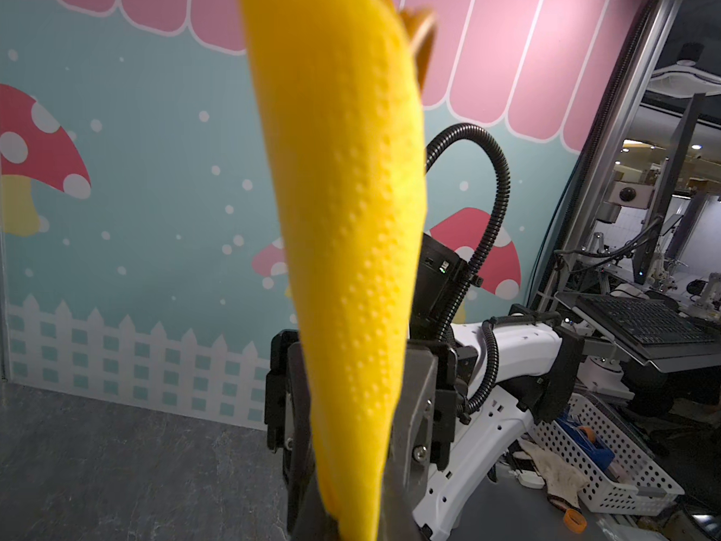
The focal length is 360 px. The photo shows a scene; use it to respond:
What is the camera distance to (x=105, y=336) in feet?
2.334

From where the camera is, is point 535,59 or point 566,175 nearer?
point 535,59

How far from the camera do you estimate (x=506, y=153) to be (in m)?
0.642

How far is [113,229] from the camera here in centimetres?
65.3

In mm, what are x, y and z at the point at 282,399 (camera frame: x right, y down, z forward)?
(-42, 66, 197)

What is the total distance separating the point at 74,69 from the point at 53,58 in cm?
3.3

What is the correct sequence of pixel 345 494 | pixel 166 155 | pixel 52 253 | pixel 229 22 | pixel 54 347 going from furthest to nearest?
pixel 54 347, pixel 52 253, pixel 166 155, pixel 229 22, pixel 345 494

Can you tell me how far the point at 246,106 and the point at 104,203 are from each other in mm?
303

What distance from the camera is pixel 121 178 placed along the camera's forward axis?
628mm

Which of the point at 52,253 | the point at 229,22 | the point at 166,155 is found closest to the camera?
the point at 229,22

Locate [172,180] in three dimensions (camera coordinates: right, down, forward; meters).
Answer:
(-0.328, -0.146, 0.631)

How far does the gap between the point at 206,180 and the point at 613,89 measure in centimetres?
70.4

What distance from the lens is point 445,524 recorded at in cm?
43.9

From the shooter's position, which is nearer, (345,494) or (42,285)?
(345,494)

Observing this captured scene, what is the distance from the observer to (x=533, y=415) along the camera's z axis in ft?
1.555

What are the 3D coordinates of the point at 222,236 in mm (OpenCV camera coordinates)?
(-252, -59, 662)

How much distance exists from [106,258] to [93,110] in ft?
0.780

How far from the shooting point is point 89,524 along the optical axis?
0.495 metres

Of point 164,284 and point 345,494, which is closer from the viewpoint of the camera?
point 345,494

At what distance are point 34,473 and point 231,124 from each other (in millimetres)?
591

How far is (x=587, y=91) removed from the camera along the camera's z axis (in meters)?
0.619

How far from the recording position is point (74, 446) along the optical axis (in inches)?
23.41

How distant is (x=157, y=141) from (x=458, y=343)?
575mm
